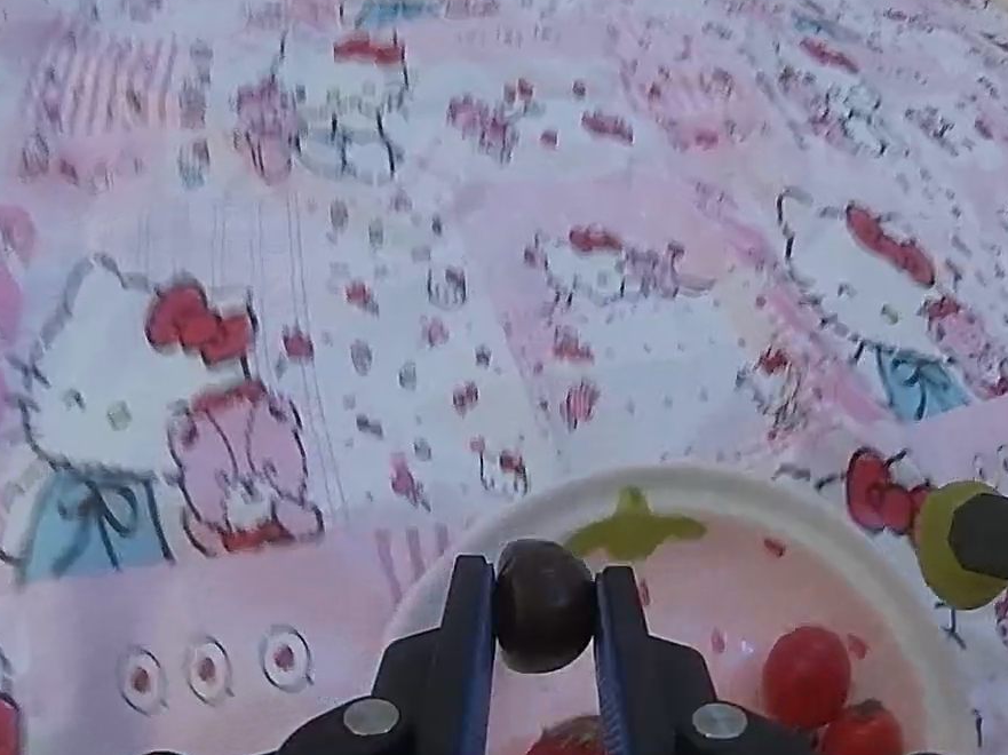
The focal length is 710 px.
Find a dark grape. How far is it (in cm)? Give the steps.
Pixel: (544, 619)
Opposite edges: (544, 540), (544, 673)
Apparent span = 673 - 540 = 133 px
Real span ≈ 2.3 cm
Depth = focal length × real span / apparent span = 710 × 2.3 / 133 = 12.3 cm
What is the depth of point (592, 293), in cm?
28.3
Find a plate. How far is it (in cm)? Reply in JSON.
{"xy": [936, 678], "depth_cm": 20.4}
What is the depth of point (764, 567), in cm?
23.1
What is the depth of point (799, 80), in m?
0.413
